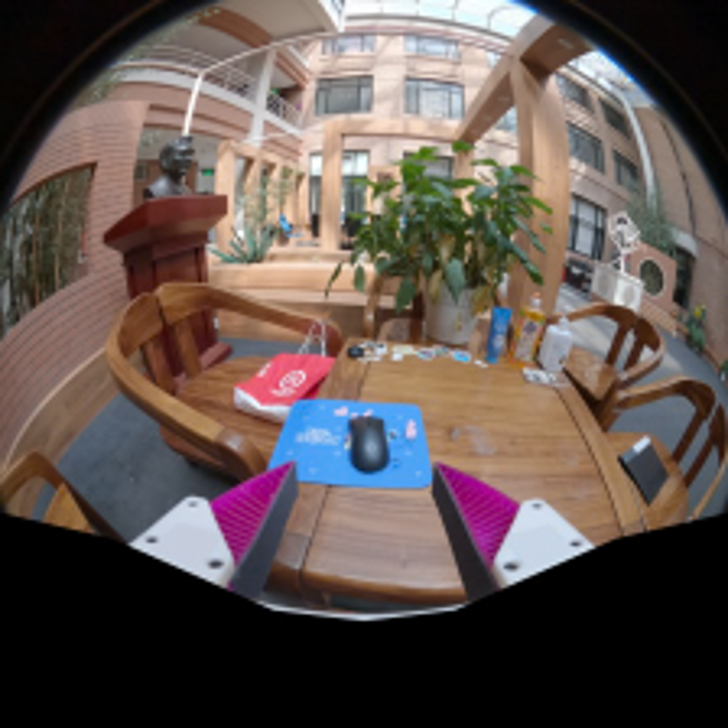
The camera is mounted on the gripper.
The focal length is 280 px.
Prompt: Quick one: depth of point <443, 414>? Answer in cm. Return JSON.
Response: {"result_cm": 55.4}

Prompt: What is the distance between the camera and point <258, 573>? Answer in cm. Return JSON.
Response: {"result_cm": 7.7}

Prompt: From where this photo was taken, how far away is point <329, 160>? Answer in cm. Return JSON.
Response: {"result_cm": 386.6}

Prompt: what depth is point <186, 414> at
Answer in cm. Return JSON.
Response: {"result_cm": 48.5}

Prompt: At what distance from the camera does point <154, 251> appear? Answer in cm. Return JSON.
Response: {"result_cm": 100.9}

Prompt: What's the camera depth reading for point <245, 498>? Answer in cm. Return JSON.
Response: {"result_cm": 10.9}

Prompt: Point <580, 339> is how far from the camera? Answer in cm. Return JSON.
Response: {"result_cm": 247.4}

